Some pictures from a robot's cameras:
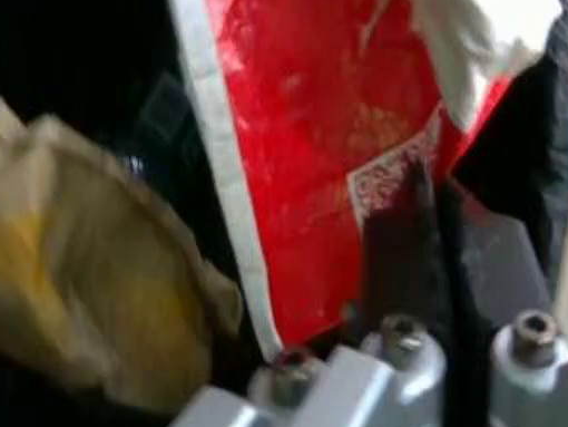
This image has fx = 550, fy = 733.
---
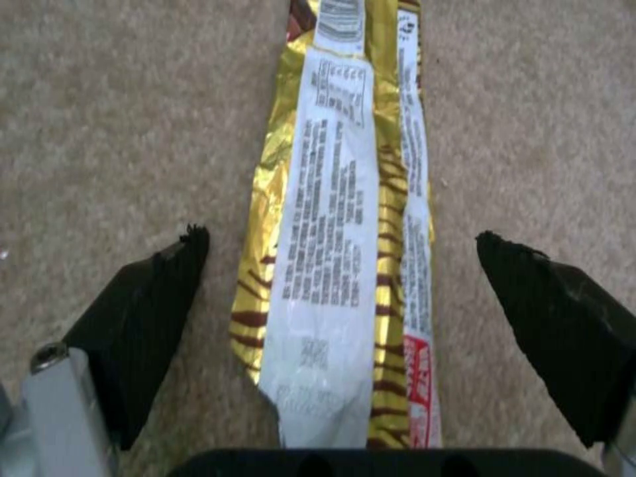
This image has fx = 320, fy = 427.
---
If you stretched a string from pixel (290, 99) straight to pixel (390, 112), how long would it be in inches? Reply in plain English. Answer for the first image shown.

Roughly 1.0 inches in a straight line.

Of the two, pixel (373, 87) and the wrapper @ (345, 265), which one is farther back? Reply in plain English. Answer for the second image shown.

Pixel (373, 87) is further.

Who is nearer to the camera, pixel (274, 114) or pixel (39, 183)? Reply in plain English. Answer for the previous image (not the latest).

Pixel (274, 114).

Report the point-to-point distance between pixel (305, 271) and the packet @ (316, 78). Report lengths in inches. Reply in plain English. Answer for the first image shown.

About 1.5 inches.

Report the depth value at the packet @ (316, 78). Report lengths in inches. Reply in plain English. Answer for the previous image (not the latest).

About 5.7 inches.

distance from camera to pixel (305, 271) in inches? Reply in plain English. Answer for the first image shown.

5.6 inches, roughly.

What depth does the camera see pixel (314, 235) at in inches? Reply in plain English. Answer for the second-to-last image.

Close to 5.7 inches.

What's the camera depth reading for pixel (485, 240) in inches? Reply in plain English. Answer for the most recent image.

4.6 inches or so.

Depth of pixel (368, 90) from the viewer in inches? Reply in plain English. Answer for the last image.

The camera is 6.0 inches from pixel (368, 90).

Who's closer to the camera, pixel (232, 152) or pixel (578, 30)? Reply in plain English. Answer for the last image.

Pretty sure it's pixel (232, 152).

